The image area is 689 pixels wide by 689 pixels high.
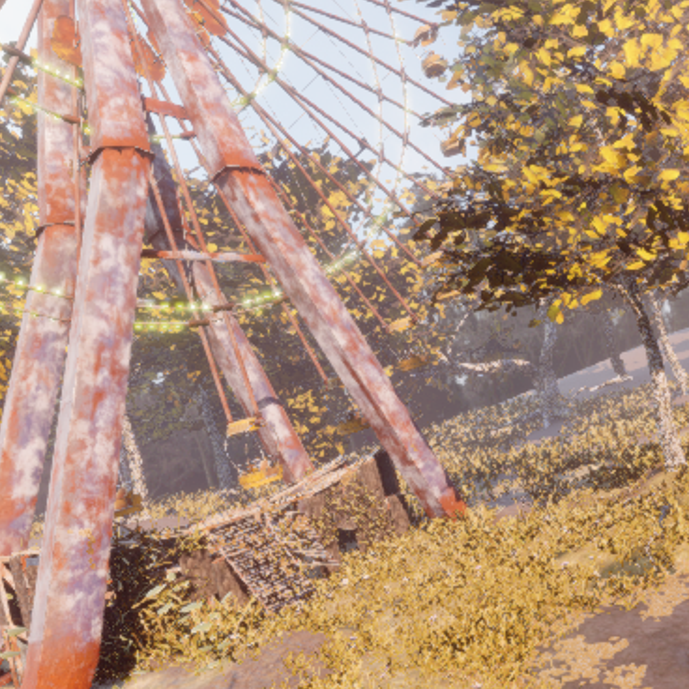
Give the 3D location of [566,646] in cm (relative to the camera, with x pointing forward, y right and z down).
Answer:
(1124, 457, 623)

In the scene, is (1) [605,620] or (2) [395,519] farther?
(2) [395,519]

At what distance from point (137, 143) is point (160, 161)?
23.9 ft

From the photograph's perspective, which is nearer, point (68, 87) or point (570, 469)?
point (68, 87)

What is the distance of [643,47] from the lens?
19814 millimetres

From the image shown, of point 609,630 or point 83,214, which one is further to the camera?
point 83,214

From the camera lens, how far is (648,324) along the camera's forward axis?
19402 millimetres

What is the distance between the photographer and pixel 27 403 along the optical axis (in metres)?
22.7

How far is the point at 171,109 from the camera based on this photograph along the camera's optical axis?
951 inches

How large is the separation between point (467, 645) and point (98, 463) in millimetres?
10333

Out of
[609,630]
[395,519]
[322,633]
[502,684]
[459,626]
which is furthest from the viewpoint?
[395,519]

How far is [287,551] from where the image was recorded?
1975 centimetres

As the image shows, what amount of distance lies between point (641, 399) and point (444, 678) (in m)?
58.1

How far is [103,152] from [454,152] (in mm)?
25189

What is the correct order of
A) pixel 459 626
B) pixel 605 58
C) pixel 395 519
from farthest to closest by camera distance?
1. pixel 395 519
2. pixel 605 58
3. pixel 459 626

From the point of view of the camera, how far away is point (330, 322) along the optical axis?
23.3 meters

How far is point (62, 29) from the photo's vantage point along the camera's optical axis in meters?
25.8

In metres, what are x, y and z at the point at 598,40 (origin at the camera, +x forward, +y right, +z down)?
(18.75, 8.06, -9.46)

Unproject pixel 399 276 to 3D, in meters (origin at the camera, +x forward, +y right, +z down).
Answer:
(51.88, 5.09, -5.63)

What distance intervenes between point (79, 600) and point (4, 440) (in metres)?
9.42

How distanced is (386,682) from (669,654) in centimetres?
537

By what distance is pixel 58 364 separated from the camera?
23.8 m

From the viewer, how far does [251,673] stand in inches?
555
